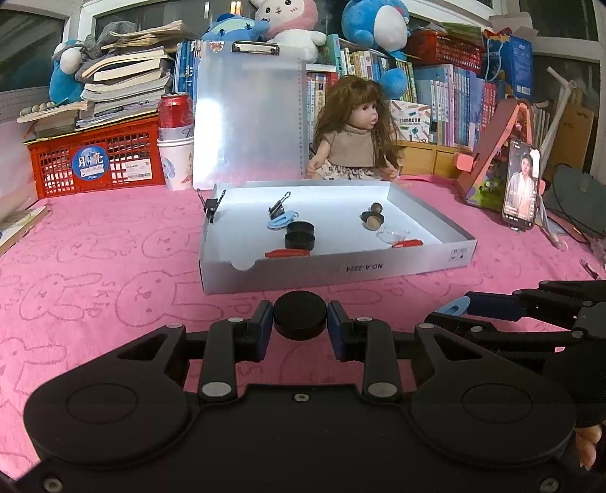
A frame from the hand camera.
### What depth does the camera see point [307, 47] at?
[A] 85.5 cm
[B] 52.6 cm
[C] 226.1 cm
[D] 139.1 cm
[B] 52.6 cm

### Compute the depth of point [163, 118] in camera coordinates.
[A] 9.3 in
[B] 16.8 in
[B] 16.8 in

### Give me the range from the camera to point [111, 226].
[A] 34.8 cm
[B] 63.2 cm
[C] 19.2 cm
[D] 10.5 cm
[A] 34.8 cm

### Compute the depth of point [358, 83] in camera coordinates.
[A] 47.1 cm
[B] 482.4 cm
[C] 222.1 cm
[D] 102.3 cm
[A] 47.1 cm

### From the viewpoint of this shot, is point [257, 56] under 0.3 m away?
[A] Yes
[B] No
[B] No

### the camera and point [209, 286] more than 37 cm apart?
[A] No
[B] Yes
[A] No

